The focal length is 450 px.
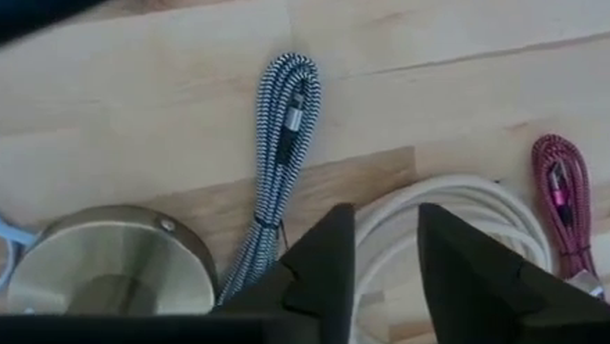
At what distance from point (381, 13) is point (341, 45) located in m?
0.03

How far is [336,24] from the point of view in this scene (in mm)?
213

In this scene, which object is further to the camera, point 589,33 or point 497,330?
point 589,33

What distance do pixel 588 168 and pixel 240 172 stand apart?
21.0cm

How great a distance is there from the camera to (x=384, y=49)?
0.722 ft

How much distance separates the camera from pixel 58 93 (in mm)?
212

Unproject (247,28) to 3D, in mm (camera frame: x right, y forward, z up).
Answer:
(-26, 209, 67)

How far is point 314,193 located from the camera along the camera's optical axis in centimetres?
24.6

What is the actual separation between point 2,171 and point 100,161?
4.3 centimetres

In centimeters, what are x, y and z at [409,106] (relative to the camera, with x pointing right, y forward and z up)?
(5.6, 23.3, 3.5)

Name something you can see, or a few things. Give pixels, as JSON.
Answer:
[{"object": "black-and-white braided cable", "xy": [279, 158]}, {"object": "coiled white cable", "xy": [451, 196]}, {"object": "red cable", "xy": [564, 203]}]

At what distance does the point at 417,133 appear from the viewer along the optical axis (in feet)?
0.79

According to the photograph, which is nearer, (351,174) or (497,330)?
(497,330)

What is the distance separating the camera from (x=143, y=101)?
21.7cm

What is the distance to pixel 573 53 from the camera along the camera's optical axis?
0.23m

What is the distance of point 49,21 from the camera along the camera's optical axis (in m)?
0.20

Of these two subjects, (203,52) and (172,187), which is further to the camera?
(172,187)

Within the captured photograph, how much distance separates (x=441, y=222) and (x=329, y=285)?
0.115 feet
